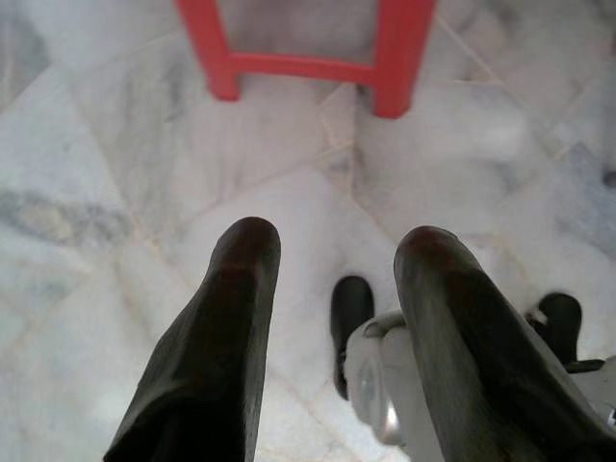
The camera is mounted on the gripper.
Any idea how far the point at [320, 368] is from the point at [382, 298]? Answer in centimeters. 15.2 centimeters.
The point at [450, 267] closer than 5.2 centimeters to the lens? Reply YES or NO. NO.
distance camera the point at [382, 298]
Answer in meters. 0.638 meters.
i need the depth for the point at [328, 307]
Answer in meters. 0.640 meters.
